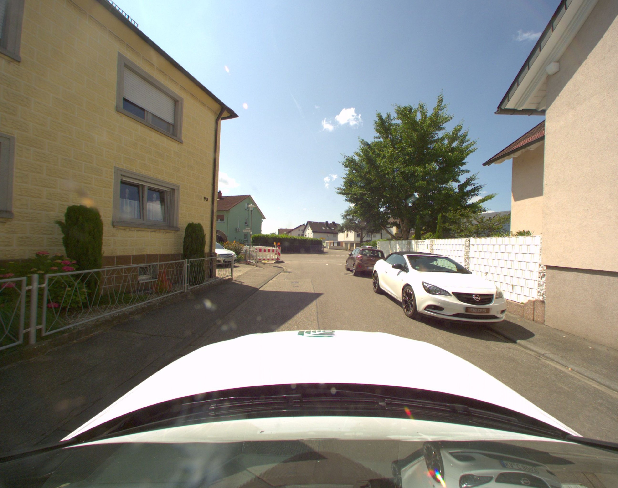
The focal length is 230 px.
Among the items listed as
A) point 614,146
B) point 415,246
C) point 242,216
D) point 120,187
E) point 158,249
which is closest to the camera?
point 614,146

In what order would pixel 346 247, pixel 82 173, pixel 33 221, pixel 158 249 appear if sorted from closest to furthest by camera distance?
pixel 33 221
pixel 82 173
pixel 158 249
pixel 346 247

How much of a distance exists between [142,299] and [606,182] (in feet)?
30.2

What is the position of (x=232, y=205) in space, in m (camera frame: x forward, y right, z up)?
(37.80, -13.20, 6.04)

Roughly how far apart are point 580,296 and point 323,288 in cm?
588

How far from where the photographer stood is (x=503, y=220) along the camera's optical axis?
9.98 meters

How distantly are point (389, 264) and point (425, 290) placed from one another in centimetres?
232

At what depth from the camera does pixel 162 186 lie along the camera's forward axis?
23.8ft

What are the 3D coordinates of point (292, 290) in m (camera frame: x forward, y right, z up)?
(7.56, -0.67, -1.54)

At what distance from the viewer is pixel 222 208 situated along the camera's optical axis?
3722cm

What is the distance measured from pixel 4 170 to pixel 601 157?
10558 millimetres

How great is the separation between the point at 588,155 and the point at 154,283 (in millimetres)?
10546

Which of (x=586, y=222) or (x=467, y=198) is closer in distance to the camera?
(x=586, y=222)

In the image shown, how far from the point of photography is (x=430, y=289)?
4739 mm

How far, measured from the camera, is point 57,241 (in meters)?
4.87

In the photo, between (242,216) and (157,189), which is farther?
(242,216)

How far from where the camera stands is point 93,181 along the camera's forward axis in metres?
5.40

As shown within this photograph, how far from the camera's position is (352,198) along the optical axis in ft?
55.4

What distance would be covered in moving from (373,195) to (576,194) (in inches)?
398

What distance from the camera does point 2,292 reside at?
3717 mm

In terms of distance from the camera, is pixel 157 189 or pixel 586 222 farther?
pixel 157 189

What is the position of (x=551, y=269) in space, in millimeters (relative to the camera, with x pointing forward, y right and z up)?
(4775, 4927, -551)

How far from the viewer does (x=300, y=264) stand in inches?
682
